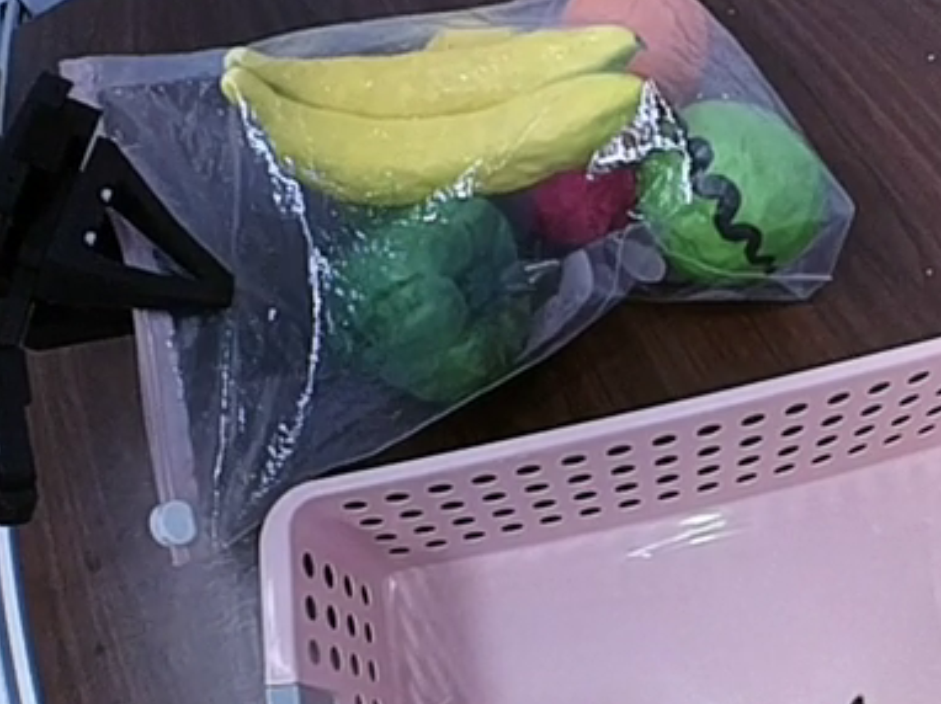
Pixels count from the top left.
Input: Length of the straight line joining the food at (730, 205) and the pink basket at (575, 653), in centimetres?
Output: around 18.1 centimetres
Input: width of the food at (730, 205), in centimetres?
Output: around 7.3 centimetres
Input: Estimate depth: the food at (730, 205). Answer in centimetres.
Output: around 31.7 centimetres
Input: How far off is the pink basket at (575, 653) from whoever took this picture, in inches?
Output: around 11.7 inches
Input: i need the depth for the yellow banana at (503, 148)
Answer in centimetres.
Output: around 30.8 centimetres
